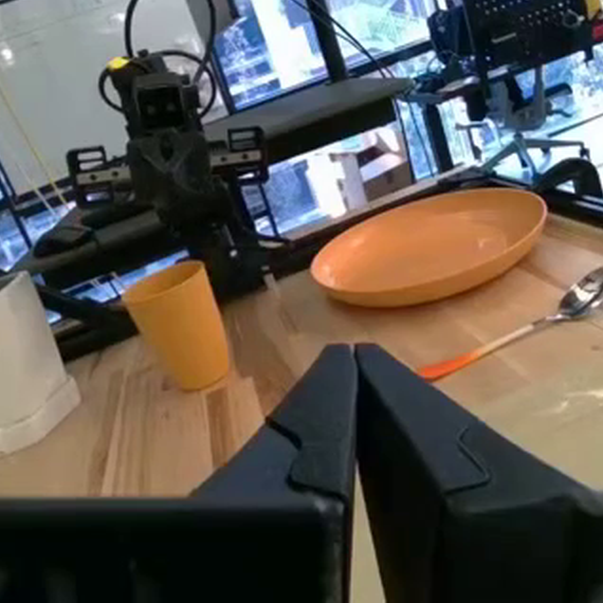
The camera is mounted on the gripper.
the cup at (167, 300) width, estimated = 6.7 centimeters
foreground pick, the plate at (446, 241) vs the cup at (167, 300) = the cup
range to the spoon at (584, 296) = 48.2 centimeters
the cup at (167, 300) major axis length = 11.5 centimeters
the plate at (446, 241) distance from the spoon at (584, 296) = 22.5 centimeters
